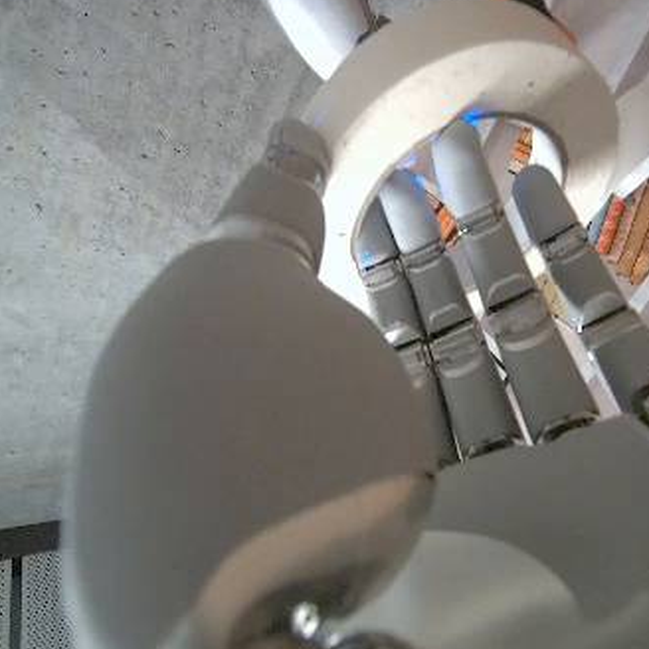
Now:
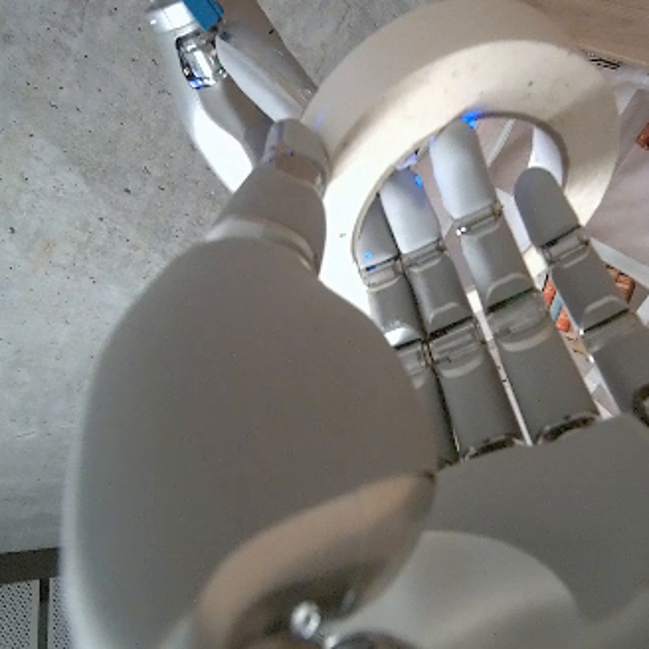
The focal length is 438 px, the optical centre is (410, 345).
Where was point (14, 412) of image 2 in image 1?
[65, 387]
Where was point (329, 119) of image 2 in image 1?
moved
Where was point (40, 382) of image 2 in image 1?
[85, 357]
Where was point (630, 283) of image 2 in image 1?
out of view
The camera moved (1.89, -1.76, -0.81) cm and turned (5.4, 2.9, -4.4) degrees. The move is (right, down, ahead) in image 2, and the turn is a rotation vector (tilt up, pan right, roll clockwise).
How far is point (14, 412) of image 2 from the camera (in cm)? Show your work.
Same point in image 1: (65, 387)
Lens distortion: small
Corrected for the turn = (65, 387) rotated by (-5.4, -2.9, 4.4) degrees = (19, 403)
Shift in y = 403 - 412 = -9 px, too small to triangulate
Depth by eye: about 94.3 cm
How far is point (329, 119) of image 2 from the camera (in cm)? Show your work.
Same point in image 1: it moved, so can't triangulate
Depth by eye: about 11.7 cm
